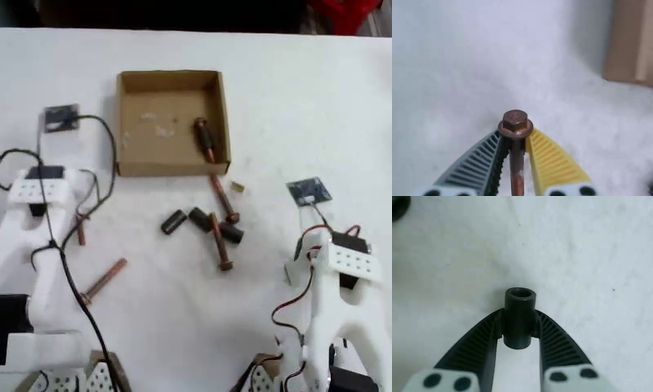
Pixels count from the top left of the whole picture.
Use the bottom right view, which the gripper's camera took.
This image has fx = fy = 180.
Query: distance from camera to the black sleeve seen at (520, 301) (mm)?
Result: The camera is 117 millimetres from the black sleeve seen at (520, 301).
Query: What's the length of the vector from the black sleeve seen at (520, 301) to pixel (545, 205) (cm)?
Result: Straight line: 6.7 centimetres.
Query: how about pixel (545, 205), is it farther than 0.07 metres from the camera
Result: Yes.
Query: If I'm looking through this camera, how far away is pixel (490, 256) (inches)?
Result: I'd say 5.4 inches.
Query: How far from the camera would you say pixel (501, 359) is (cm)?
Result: 16.5 centimetres, roughly.
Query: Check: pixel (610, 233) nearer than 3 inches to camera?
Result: No.
